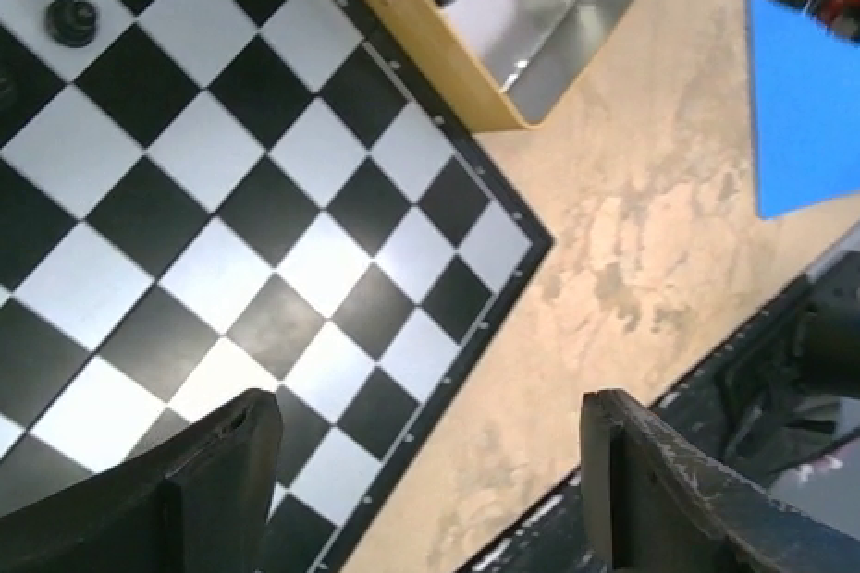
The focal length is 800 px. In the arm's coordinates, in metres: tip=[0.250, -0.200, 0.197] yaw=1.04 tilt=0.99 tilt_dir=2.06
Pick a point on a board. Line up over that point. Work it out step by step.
Board: at (222, 219)
Going straight down, the gripper lands at: (156, 328)
Offset right in the picture ≈ 0.023 m
Offset up in the picture ≈ 0.039 m
Picture right, in the arm's axes = (cos(yaw), sin(yaw)) = (cos(1.04), sin(1.04)) = (0.506, 0.862)
Picture up, in the arm's axes = (-sin(yaw), cos(yaw)) = (-0.862, 0.506)
Move = offset right · picture right + offset up · picture up = 0.023 · (0.506, 0.862) + 0.039 · (-0.862, 0.506) = (-0.022, 0.040) m
New position = tip + move = (0.250, -0.200) + (-0.022, 0.040) = (0.228, -0.160) m
Distance to move = √((-0.022)² + 0.040²) = 0.046 m
Already lined up (within 0.02 m)? 0.046 ≥ 0.02, so no
